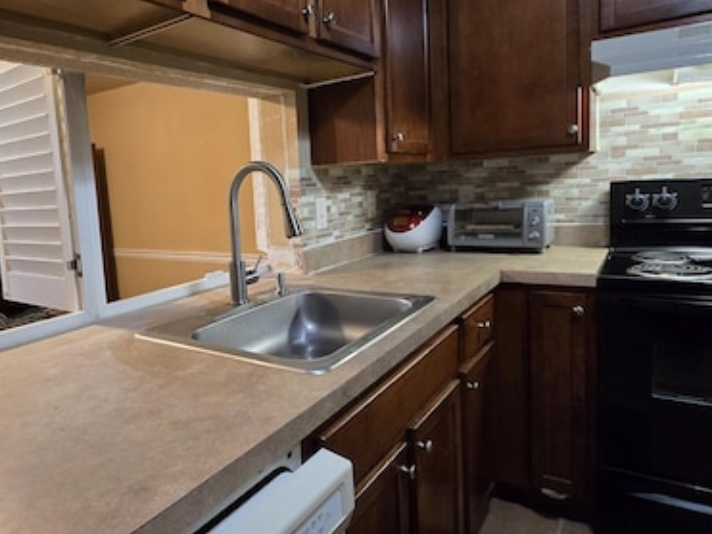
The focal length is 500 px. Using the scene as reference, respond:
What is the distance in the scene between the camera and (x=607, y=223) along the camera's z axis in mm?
2287

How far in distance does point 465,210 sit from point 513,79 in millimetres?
565

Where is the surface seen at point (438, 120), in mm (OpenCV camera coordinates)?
(335, -642, 2203)

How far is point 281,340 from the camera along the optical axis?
1517mm

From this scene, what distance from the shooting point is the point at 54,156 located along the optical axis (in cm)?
128

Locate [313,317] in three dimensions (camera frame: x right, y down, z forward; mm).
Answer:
(-150, 159, 1613)

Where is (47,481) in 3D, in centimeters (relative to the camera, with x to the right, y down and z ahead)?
(-38, 26, 58)

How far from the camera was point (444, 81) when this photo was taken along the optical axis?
2193 millimetres

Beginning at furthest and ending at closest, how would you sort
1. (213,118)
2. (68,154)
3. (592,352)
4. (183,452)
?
(213,118) > (592,352) > (68,154) > (183,452)

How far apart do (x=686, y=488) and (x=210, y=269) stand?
90.8 inches

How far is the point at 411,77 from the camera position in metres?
2.02

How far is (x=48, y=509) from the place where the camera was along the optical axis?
53 centimetres

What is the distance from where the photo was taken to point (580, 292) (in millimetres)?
1792

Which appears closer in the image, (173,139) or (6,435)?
(6,435)

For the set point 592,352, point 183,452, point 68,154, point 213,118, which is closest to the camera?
point 183,452

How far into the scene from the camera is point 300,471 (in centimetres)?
75

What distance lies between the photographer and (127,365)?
97 centimetres

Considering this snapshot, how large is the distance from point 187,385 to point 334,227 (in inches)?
50.7

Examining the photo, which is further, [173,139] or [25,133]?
[173,139]

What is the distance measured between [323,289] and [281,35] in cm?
77

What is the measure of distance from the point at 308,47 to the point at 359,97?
43 cm

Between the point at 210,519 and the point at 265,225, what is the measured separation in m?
1.35
